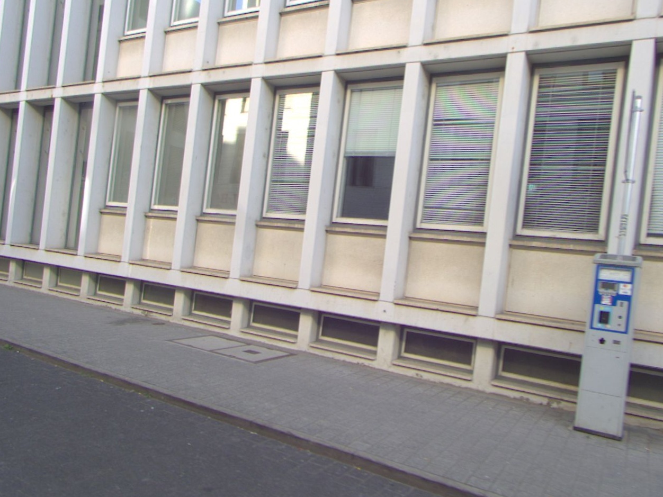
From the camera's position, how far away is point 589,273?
5749 millimetres

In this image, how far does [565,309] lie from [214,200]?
5855 millimetres

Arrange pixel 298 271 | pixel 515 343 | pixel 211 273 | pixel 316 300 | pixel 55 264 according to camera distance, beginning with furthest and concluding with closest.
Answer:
1. pixel 55 264
2. pixel 211 273
3. pixel 298 271
4. pixel 316 300
5. pixel 515 343

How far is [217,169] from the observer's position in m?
9.00

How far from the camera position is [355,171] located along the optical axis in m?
10.8

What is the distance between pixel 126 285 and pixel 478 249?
21.0ft

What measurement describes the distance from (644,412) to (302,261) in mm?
4527

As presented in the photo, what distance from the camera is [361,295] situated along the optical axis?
7.11 meters

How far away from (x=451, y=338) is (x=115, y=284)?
6.60m

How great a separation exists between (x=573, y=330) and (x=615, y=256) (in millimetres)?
861

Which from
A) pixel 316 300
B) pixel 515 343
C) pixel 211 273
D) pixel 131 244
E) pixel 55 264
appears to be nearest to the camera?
pixel 515 343

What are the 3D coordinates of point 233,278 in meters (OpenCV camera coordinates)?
(-1.52, 0.45, 8.11)

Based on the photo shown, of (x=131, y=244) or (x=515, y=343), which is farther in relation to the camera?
(x=131, y=244)

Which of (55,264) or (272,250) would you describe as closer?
(272,250)

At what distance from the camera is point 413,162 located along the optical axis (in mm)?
6826

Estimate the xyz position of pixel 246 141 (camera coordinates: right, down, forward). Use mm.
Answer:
(-1306, -1585, 8181)

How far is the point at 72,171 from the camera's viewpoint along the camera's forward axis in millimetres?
11161

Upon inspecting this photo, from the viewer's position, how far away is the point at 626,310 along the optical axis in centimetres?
477

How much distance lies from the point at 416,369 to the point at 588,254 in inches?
95.0

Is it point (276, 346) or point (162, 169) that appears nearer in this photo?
point (276, 346)

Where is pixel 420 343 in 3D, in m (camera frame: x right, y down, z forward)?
(1.16, 1.20, 6.75)

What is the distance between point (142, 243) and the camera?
9.60 metres

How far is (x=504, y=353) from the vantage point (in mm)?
6176
